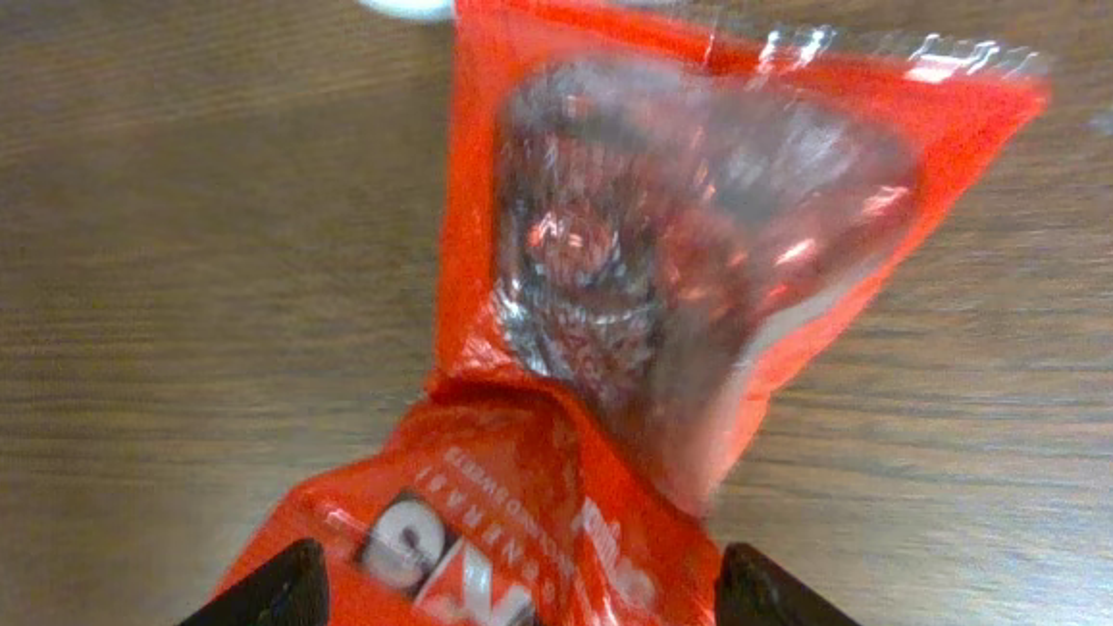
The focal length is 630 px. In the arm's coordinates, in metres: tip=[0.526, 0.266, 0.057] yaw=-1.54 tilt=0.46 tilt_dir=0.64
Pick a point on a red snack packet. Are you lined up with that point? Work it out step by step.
Red snack packet: at (563, 289)
Spot straight below the gripper: (525, 562)
Offset right in the image ≈ 0.001 m
Offset up in the image ≈ 0.044 m
Image right, in the arm's axes = (cos(yaw), sin(yaw)) = (cos(-1.54), sin(-1.54)) = (0.031, -1.000)
Image up, in the arm's axes = (-sin(yaw), cos(yaw)) = (1.000, 0.031)
Move = offset right × image right + offset up × image up = 0.001 × (0.031, -1.000) + 0.044 × (1.000, 0.031) = (0.044, 0.000) m
New position = tip + move = (0.526, 0.266) + (0.044, 0.000) = (0.570, 0.266) m
Distance to move = √(0.044² + 0.000²) = 0.044 m
Lined up (within 0.02 m)? 0.044 ≥ 0.02, so no
